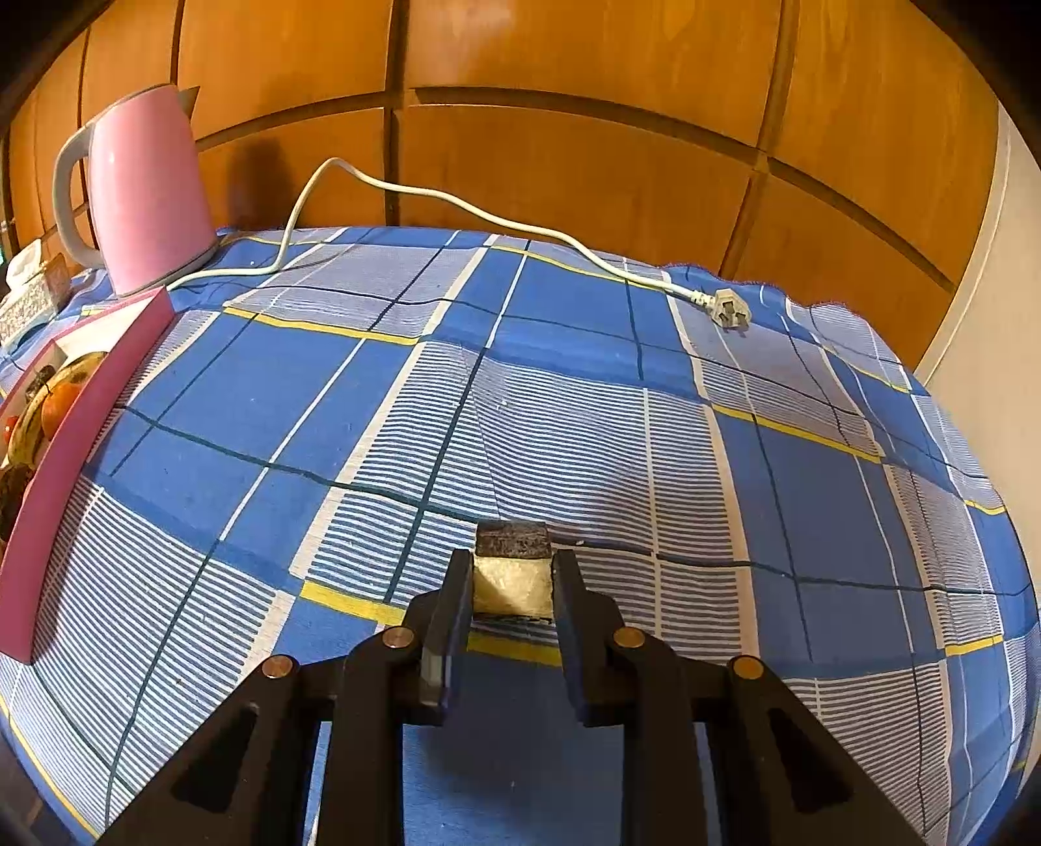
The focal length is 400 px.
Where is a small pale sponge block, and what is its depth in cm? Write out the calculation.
Position in the image: (511, 550)
Opposite edges: (512, 615), (514, 521)
Span in pixels = √((514 - 512)² + (615 - 521)²) = 94 px
Physical span ≈ 3.0 cm
Depth = focal length × physical span / span in pixels = 400 × 3.0 / 94 = 12.8 cm
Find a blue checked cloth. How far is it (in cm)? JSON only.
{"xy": [768, 492], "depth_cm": 17.6}
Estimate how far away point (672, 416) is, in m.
0.205
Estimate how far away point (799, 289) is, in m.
0.353
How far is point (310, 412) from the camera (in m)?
0.181
